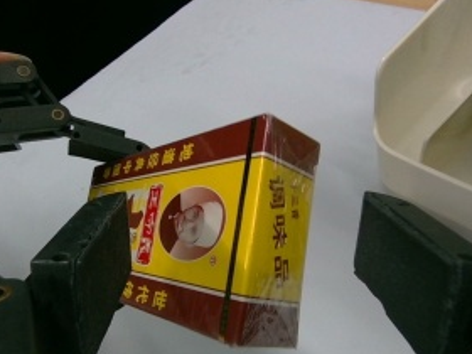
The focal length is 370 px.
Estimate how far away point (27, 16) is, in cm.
95.4
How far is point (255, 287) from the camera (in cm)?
9.1
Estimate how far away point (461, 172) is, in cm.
24.4
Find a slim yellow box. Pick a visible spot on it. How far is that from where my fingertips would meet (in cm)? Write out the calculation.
Where the fingertips would meet: pixel (241, 219), depth ≈ 11.2 cm
Slim yellow box: pixel (218, 187), depth ≈ 10.5 cm
Ahead = object depth - fingertip depth = 10.5 - 11.2 = -0.7 cm
Right of the fingertips ≈ -0.7 cm
Down from the fingertips ≈ -1.0 cm
Distance = √(ahead² + right² + down²) = √((-0.7)² + (-0.7)² + (-1.0)²) = 1.4 cm
